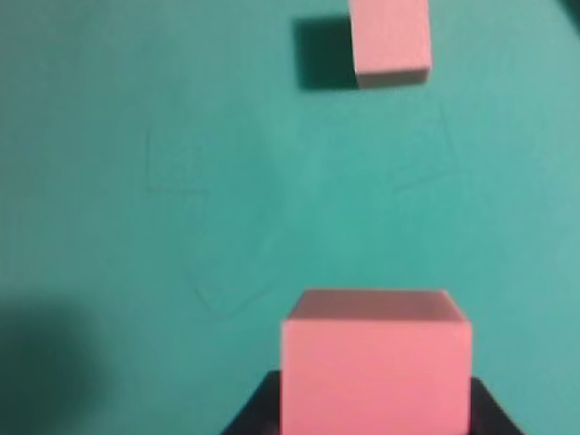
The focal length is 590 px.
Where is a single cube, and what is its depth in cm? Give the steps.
Position in the image: (389, 37)
Edges: (351, 39), (430, 33)
Span in the image = √((430 − 351)² + (39 − 33)²) = 79 px
Real span ≈ 3.0 cm
Distance from the camera = focal length × real span ÷ span in the image = 590 × 3.0 ÷ 79 = 22.4 cm
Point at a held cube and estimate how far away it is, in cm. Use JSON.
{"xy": [375, 390], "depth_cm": 9.5}
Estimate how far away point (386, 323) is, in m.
0.095
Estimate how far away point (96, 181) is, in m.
0.264
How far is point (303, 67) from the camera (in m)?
0.261
